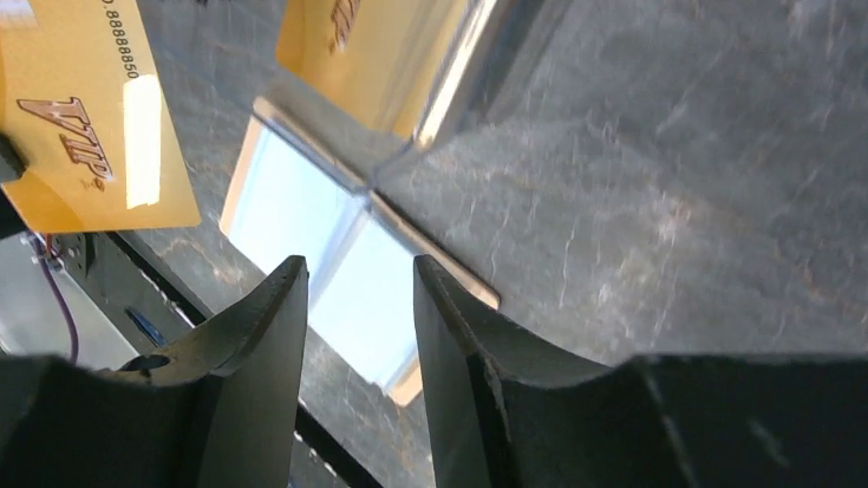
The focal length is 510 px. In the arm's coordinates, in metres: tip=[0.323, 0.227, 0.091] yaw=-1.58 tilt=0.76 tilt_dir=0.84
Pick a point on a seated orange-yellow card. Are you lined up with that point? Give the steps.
Seated orange-yellow card: pixel (18, 26)
Where the gripper would land if lowered vertically: (478, 182)
Gap right in the image ≈ -0.060 m
Gap up in the image ≈ 0.067 m
Image right, in the arm's axes = (cos(yaw), sin(yaw)) = (cos(-1.58), sin(-1.58)) = (-0.009, -1.000)
Image up, in the arm's axes = (-sin(yaw), cos(yaw)) = (1.000, -0.009)
Move = gap right × image right + gap up × image up = -0.060 × (-0.009, -1.000) + 0.067 × (1.000, -0.009) = (0.068, 0.059) m
Target = tip + move = (0.323, 0.227) + (0.068, 0.059) = (0.391, 0.286) m
Length of the move = √(0.068² + 0.059²) = 0.090 m
Lined up (within 0.02 m)? 0.090 ≥ 0.02, so no
